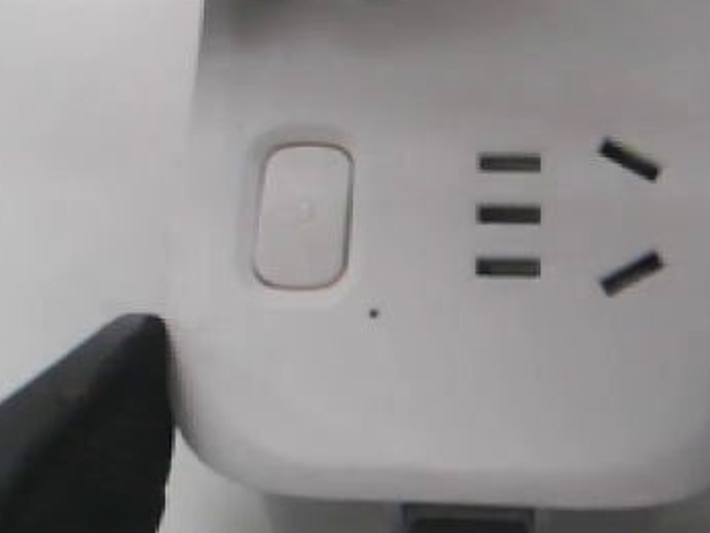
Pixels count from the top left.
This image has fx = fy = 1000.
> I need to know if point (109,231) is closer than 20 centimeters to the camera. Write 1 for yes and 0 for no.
1
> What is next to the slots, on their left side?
A rounded rectangular button.
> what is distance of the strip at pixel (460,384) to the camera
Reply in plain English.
The z-distance from the camera to the strip at pixel (460,384) is 11.2 centimeters.
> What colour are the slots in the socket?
The slots are black.
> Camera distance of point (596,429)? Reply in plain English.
Point (596,429) lies at roughly 10.8 centimeters from the camera.
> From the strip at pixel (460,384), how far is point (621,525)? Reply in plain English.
As the crow flies, the strip at pixel (460,384) to point (621,525) is 4.2 centimeters.
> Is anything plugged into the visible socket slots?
No, the visible socket slots are empty.
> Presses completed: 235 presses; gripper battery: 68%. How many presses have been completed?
235 presses have been completed.
